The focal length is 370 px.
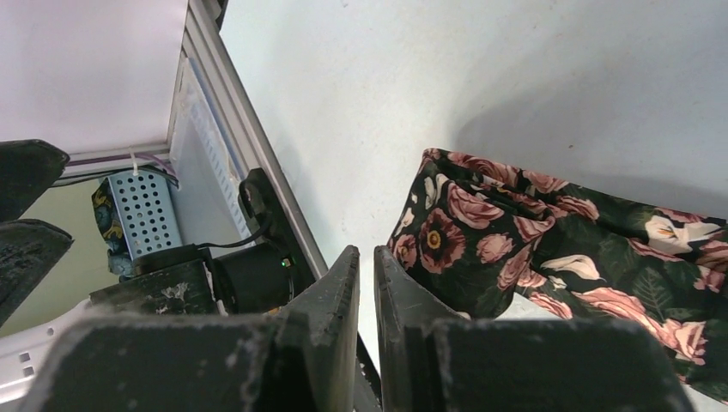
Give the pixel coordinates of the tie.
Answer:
(532, 245)

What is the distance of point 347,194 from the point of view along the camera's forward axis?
10.63 inches

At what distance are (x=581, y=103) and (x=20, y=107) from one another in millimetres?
584

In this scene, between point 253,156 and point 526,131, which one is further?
point 253,156

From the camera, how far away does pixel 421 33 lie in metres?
0.191

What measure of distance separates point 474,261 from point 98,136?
60.0cm

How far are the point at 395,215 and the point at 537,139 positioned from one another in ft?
0.333

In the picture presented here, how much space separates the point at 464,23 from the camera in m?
0.172

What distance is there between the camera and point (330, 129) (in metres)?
0.268

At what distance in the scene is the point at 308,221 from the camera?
322 mm

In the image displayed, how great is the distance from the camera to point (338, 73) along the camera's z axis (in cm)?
24.7

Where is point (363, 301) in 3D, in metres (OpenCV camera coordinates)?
(-0.003, 0.073, 0.285)

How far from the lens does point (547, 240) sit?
0.155 metres

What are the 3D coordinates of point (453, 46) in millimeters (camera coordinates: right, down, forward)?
(42, -78, 179)

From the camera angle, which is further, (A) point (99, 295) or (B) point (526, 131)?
(A) point (99, 295)

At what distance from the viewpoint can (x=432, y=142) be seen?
0.663ft

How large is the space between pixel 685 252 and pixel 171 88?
0.571 metres

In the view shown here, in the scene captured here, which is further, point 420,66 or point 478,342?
point 420,66
